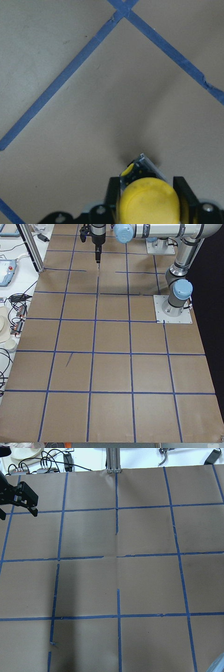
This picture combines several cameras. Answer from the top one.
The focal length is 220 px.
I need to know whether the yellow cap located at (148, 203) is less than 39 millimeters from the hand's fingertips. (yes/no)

yes

